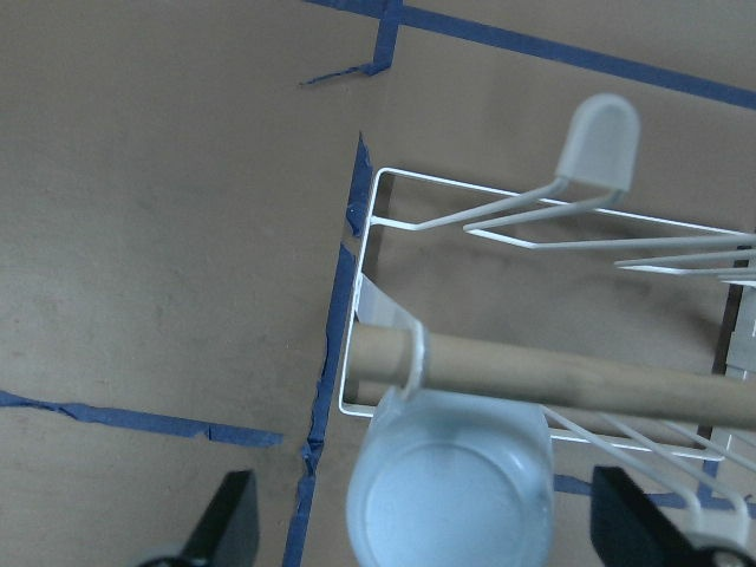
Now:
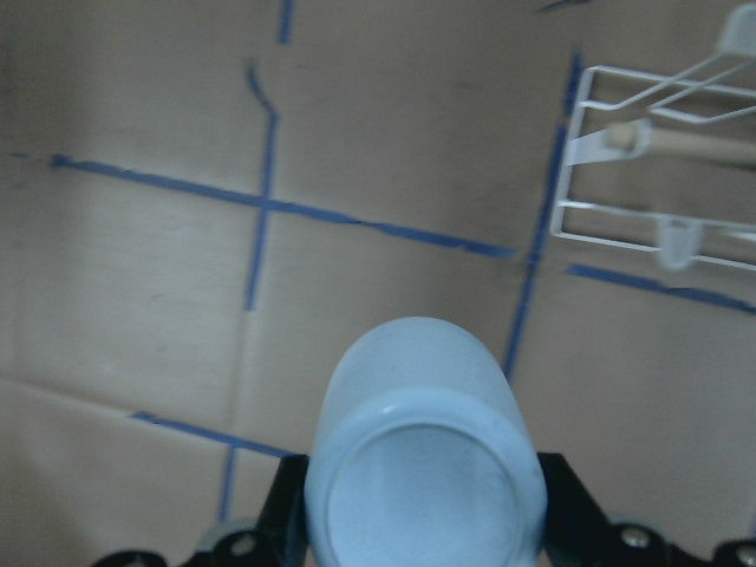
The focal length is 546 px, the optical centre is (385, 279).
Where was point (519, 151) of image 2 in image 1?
[285, 288]
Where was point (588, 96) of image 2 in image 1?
[379, 208]
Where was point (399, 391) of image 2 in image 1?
out of view
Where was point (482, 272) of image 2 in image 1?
[238, 470]
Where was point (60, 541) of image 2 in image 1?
out of view
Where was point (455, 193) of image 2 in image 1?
[189, 350]
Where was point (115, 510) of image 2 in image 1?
out of view
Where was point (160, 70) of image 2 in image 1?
out of view
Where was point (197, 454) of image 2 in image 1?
out of view
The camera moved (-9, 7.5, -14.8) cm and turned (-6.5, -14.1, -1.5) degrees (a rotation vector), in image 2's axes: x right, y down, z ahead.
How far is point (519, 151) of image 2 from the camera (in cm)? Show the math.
In image 1: (285, 288)
Lens distortion: small
With the camera's turn undone = (285, 288) rotated by (6.5, 14.1, 1.5) degrees = (421, 225)
Parallax in x = 421 - 519 = -98 px
Pixels from centre = 421 - 385 = 36 px
Depth = (focal length × move right - pixels from centre × move ahead) / parallax = (546 × (-9) - 36 × (-14.8)) / (-98) = (-4914 - (-532.8)) / (-98) = -4381.2 / (-98) = 44.7 cm
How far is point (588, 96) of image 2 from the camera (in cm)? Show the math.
In image 1: (379, 208)
Lens distortion: small
With the camera's turn undone = (379, 208) rotated by (6.5, 14.1, 1.5) degrees = (520, 142)
Parallax in x = 520 - 588 = -68 px
Pixels from centre = 520 - 385 = 135 px
Depth = (focal length × move right - pixels from centre × move ahead) / parallax = (546 × (-9) - 135 × (-14.8)) / (-68) = (-4914 - (-1998)) / (-68) = -2916 / (-68) = 42.9 cm
